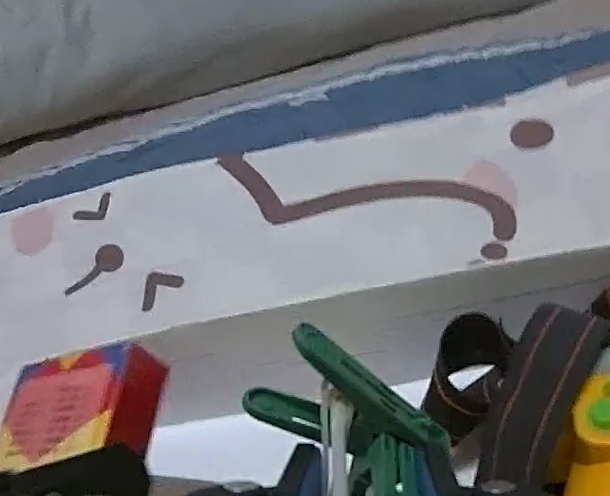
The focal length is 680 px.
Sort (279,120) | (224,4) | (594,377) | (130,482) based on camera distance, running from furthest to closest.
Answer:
1. (224,4)
2. (279,120)
3. (594,377)
4. (130,482)

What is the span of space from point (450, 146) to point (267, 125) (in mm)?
124

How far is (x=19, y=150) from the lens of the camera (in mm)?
585

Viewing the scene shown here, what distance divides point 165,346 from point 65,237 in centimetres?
15.9

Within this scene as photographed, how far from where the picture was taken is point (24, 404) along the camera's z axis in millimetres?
192

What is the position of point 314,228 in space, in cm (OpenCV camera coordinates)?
(0.5, -1.0, 34.8)

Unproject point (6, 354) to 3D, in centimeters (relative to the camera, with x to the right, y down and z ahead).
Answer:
(-16.3, 5.5, 33.9)

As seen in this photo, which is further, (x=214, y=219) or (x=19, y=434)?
(x=214, y=219)

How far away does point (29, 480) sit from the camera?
12.5 cm

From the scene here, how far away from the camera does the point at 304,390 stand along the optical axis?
26.3cm

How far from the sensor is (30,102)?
1.807ft

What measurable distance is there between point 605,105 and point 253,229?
210 mm

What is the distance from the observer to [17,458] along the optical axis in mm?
176

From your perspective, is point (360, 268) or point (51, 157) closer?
point (360, 268)

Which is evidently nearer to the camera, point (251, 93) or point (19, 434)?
point (19, 434)

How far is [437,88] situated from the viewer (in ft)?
1.393

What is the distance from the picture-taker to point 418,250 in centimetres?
32.3

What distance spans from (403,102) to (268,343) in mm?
224

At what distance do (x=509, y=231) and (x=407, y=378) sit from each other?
102mm

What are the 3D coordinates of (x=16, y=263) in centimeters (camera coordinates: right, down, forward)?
(-17.4, 0.7, 38.1)

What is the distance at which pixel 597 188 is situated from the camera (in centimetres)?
31.7

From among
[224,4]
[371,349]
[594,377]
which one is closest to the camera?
[594,377]

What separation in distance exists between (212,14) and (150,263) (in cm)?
26.0
